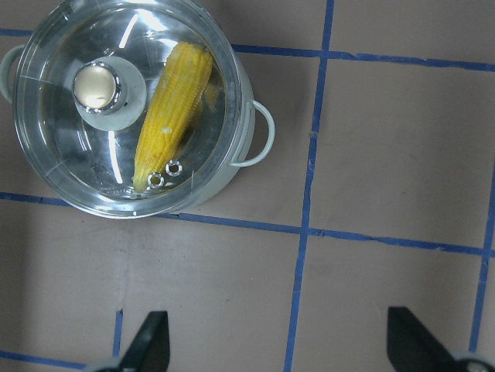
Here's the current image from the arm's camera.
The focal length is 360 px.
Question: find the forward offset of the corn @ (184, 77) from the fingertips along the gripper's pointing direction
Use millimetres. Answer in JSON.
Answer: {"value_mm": 253}

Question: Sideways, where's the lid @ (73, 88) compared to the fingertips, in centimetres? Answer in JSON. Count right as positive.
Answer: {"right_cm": -16.3}

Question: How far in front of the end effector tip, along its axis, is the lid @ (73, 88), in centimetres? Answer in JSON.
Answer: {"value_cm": 16.1}

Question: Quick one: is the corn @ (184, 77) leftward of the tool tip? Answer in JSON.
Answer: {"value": true}

